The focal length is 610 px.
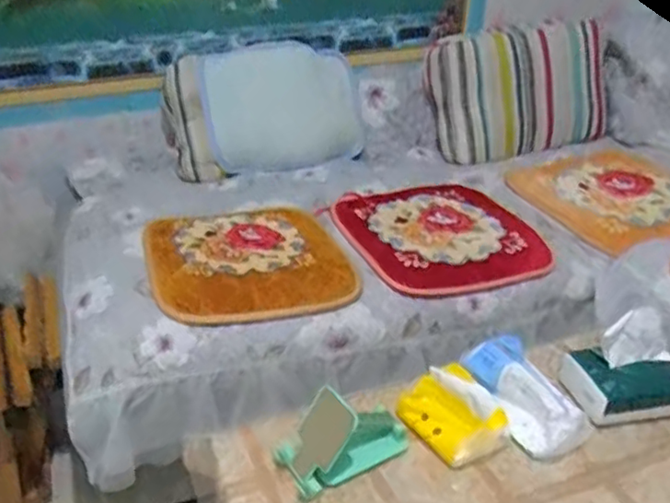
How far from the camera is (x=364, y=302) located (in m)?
1.114

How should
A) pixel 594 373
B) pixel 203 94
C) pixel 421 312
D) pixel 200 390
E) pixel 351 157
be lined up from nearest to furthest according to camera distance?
1. pixel 594 373
2. pixel 200 390
3. pixel 421 312
4. pixel 203 94
5. pixel 351 157

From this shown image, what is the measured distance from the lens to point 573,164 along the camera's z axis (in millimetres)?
1590

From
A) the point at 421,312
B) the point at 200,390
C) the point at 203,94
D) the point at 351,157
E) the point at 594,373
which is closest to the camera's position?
the point at 594,373

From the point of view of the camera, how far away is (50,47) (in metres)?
1.454

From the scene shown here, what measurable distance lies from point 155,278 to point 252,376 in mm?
245

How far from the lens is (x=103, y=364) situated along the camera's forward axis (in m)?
0.952

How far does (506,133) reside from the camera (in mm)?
1672

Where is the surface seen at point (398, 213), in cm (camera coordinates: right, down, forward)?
(14.0, -8.5, 137.8)

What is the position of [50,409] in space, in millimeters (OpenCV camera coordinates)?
(-542, 301, 1132)

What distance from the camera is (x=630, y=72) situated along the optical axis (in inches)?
67.77

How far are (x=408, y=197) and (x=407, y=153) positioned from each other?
0.920ft

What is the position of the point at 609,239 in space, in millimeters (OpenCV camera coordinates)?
(572, -24, 1315)

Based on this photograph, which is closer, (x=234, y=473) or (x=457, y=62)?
(x=234, y=473)

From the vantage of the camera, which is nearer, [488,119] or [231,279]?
[231,279]

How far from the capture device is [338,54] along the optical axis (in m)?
1.751

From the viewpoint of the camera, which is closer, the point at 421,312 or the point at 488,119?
the point at 421,312

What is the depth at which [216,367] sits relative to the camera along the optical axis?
101.5 cm

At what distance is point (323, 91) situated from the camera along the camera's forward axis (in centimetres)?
168.6

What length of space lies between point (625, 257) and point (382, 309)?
535mm

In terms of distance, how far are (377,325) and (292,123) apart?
0.779 m

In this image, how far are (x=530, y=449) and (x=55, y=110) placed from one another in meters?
1.393

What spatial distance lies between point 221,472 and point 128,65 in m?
1.251
